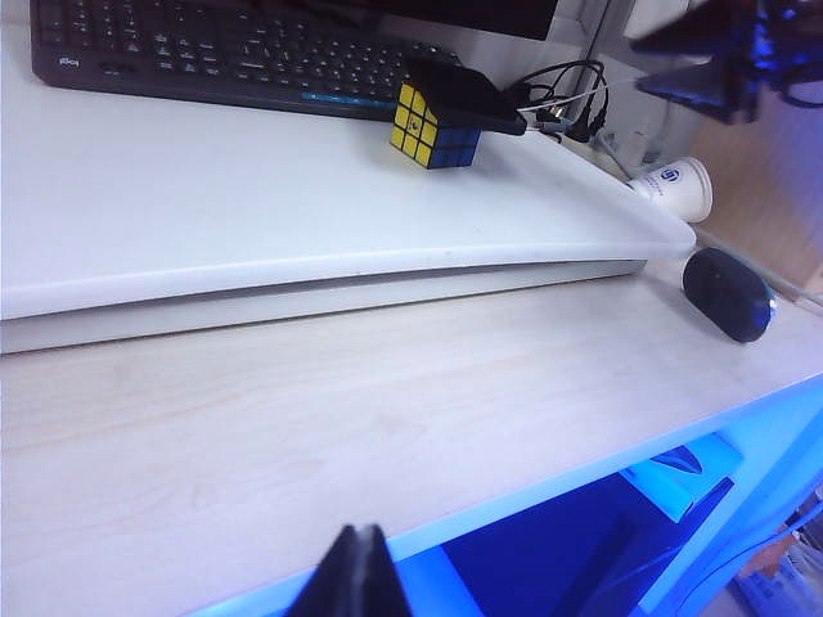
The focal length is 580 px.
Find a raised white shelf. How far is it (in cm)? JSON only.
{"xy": [256, 217], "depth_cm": 37.2}
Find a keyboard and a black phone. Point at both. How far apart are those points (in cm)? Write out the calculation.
Keyboard: at (205, 53), depth ~ 51.2 cm
Black phone: at (466, 93), depth ~ 51.9 cm
Gap across the image ~ 23.1 cm
Depth gap = 51.9 - 51.2 = 0.7 cm
Distance = sqrt(gap across the image**2 + depth gap**2) = sqrt(23.1**2 + 0.7**2) = 23.1 cm
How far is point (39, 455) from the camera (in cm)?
26.2
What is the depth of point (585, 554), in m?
0.80
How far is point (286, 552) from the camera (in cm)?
25.7
